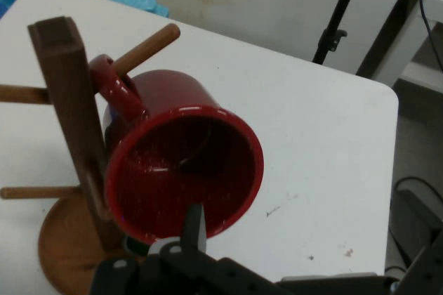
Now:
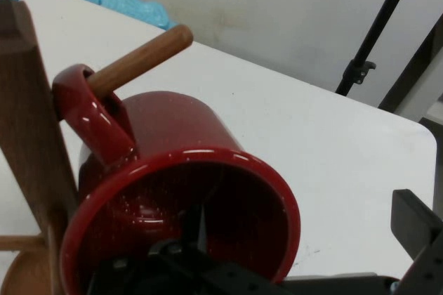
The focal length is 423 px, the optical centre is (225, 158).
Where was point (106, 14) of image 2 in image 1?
[99, 2]
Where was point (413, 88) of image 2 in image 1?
[388, 51]
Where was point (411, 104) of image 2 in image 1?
[387, 65]
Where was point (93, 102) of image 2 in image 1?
[116, 80]
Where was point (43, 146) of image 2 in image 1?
[84, 112]
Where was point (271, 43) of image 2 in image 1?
[253, 16]
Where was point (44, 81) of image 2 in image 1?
[86, 68]
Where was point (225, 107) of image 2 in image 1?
[211, 80]
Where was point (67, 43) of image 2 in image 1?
hidden
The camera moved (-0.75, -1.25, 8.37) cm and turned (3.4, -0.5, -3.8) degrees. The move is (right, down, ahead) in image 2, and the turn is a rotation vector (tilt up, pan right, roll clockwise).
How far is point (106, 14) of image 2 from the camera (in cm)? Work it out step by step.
Match in image 1: (99, 2)
Lens distortion: small
With the camera's turn undone = (99, 2) rotated by (-3.4, 0.5, 3.8) degrees = (115, 23)
Disparity in x = 115 − 106 = 9 px, too small to triangulate
Depth by eye ≈ 60.9 cm
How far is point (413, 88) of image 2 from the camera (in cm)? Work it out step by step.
Match in image 1: (388, 51)
Lens distortion: small
With the camera's turn undone = (388, 51) rotated by (-3.4, 0.5, 3.8) degrees = (396, 88)
Disparity in x = 396 − 413 = -17 px
Pixels from centre = 396 − 225 = 171 px
Depth = (focal length × move right − pixels from centre × move ahead) ÷ disparity = (423 × (-0.75) − 171 × 8.37) ÷ (-17) = (-317.25 − 1431.27) ÷ (-17) = -1748.52 ÷ (-17) = 102.9 cm
